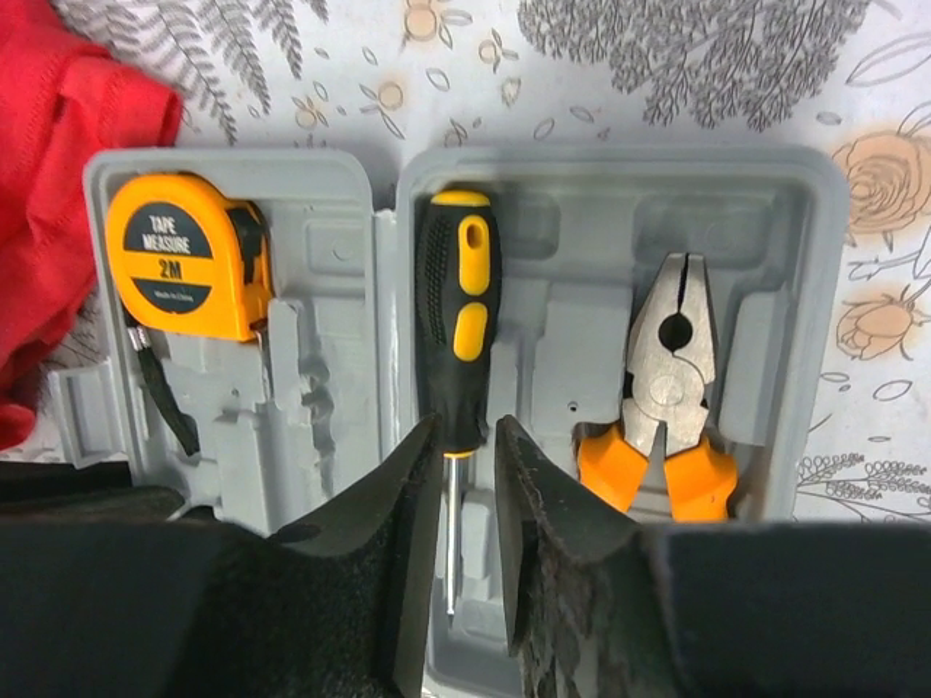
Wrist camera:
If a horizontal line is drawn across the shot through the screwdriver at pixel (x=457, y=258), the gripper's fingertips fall below it.
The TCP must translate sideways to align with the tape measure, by 100 millimetres to the left.
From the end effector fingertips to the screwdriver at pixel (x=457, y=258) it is 50 millimetres.
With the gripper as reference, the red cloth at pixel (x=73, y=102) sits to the left.
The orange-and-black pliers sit 63 millimetres from the gripper's fingertips.
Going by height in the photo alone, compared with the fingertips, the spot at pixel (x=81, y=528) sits lower.
